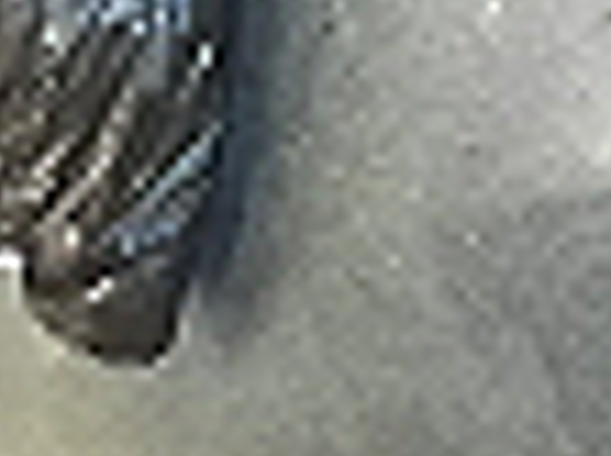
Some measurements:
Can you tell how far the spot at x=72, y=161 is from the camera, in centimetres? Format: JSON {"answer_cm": 53.0}
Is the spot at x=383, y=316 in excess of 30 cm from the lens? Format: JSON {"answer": true}
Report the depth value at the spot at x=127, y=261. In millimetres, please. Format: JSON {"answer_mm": 569}
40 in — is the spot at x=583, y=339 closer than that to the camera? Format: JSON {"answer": true}
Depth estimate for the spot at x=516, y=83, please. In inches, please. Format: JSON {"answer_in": 18.2}
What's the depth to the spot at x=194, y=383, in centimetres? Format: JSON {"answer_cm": 69.5}
